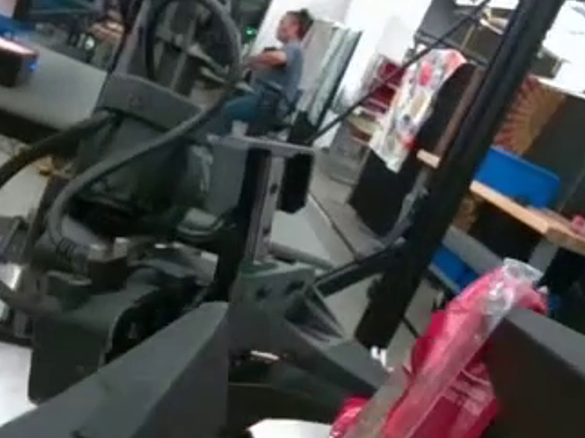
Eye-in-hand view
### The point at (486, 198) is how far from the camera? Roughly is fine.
3024 mm.

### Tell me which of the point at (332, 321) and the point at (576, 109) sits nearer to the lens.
The point at (332, 321).

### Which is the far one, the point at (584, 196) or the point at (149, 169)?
The point at (584, 196).

